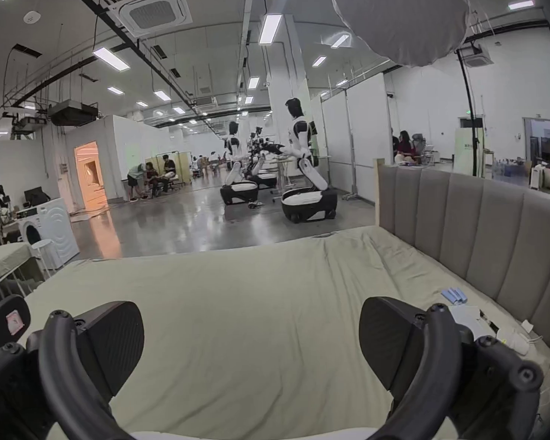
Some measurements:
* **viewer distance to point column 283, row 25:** 4.6 m
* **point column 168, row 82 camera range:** 5.2 m
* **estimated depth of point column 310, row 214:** 2.6 m
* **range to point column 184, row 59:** 5.8 m
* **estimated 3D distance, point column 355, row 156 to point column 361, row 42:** 6.7 m
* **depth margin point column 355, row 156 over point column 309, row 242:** 2.1 m
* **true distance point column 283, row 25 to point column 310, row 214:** 6.2 m
